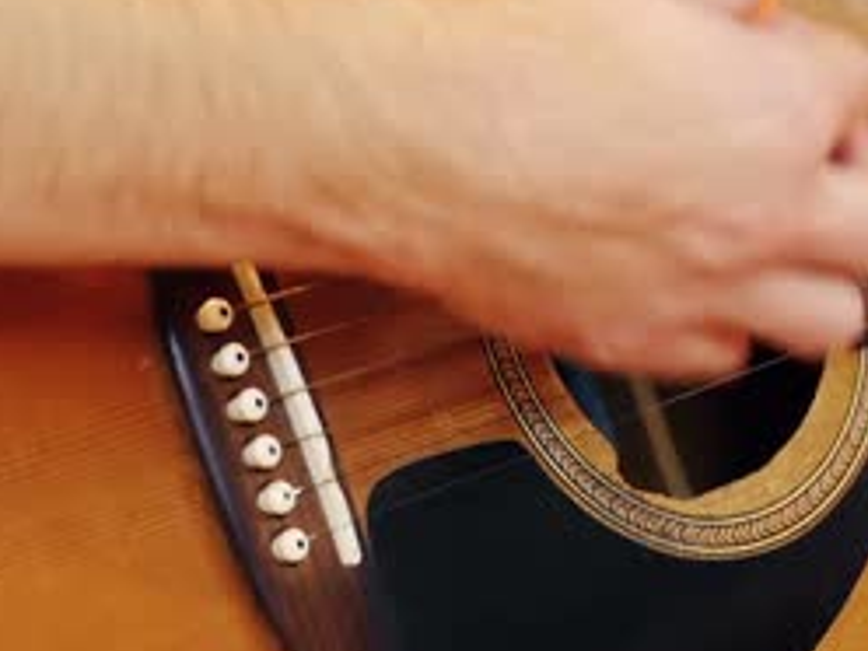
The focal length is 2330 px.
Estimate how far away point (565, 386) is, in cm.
67.1
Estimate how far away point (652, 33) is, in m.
0.61
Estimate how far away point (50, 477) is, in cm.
59.2
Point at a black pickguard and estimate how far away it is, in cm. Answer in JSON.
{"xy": [600, 617], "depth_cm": 66.8}
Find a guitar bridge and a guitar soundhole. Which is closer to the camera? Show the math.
Guitar bridge: pixel (281, 495), depth ≈ 61.0 cm
Guitar soundhole: pixel (698, 421), depth ≈ 70.1 cm
Comparison: 61.0 < 70.1
Answer: guitar bridge
